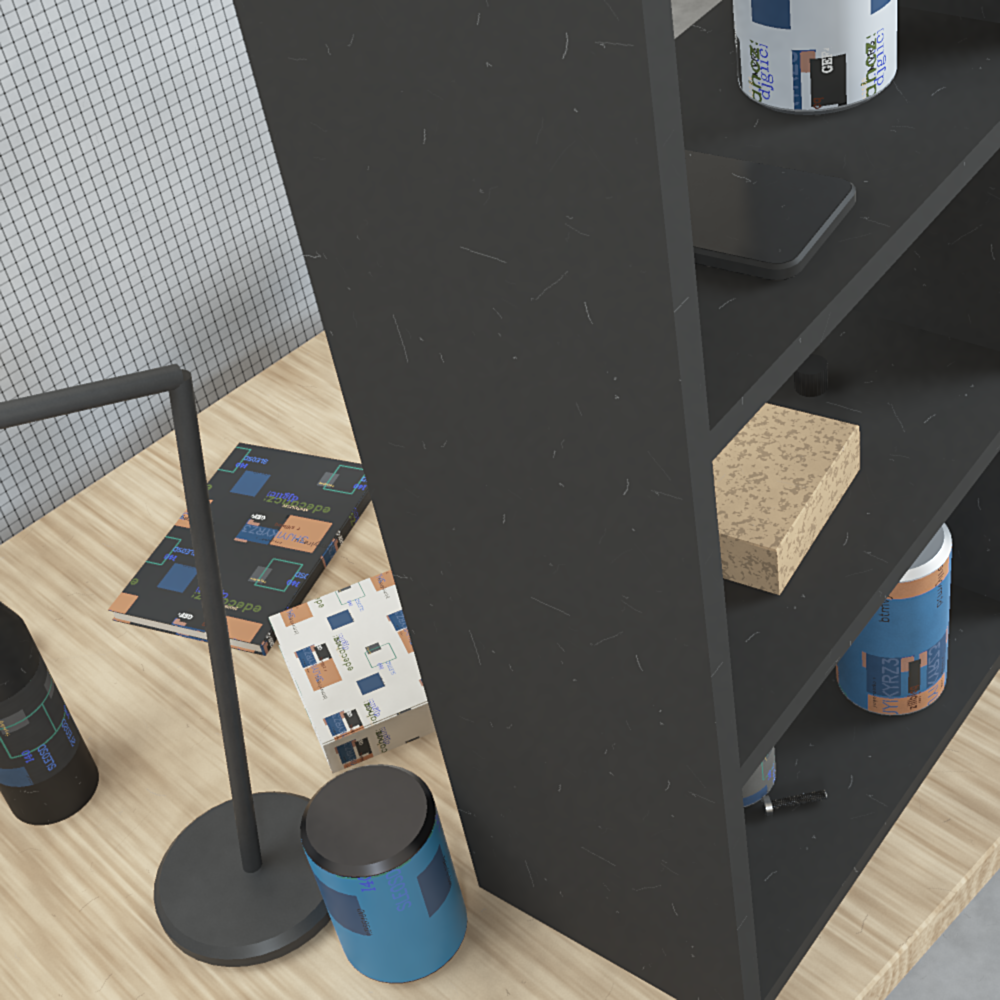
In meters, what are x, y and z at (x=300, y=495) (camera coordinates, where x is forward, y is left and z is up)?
(1.234, 0.151, 0.003)

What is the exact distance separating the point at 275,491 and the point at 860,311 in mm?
484

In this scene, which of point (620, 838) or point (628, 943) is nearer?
point (620, 838)

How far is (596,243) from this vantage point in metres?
0.555

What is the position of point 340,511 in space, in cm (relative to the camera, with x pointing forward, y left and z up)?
(121.3, 11.8, -0.9)

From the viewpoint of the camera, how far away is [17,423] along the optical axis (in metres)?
0.731

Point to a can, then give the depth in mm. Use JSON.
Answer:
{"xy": [385, 872], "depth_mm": 850}

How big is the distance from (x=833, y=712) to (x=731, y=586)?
0.721 feet

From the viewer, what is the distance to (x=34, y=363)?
1.324 m

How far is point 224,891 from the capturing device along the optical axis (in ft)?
3.163

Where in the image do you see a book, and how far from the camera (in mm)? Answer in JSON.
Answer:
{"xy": [257, 544], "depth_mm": 1200}

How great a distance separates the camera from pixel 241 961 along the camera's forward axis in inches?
36.82

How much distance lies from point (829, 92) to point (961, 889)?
0.451 m

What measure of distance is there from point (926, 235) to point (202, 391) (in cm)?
75.2

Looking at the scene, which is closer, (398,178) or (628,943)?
(398,178)

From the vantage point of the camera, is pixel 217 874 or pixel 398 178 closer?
pixel 398 178

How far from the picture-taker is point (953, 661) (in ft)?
3.323

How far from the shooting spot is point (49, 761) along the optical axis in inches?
40.00

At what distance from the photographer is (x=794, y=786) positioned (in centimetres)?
96.1
